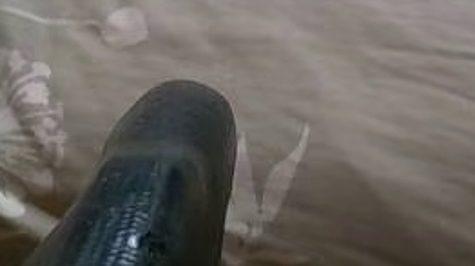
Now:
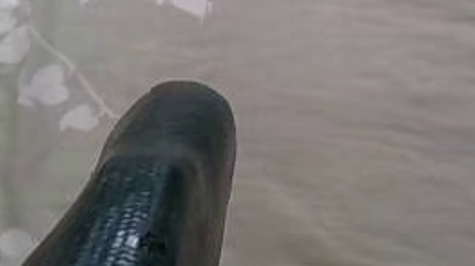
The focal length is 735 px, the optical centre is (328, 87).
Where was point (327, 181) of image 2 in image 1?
out of view
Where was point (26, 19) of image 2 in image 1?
out of view
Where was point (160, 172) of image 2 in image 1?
on the gripper
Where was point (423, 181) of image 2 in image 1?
out of view
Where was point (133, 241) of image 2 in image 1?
on the gripper
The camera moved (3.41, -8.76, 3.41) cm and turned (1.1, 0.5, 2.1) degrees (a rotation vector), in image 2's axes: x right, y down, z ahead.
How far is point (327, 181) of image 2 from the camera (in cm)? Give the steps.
Match in image 1: out of view, so can't triangulate
Depth by eye ≈ 32.3 cm
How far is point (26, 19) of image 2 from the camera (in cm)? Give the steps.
Match in image 1: out of view, so can't triangulate
Depth by eye ≈ 35.6 cm
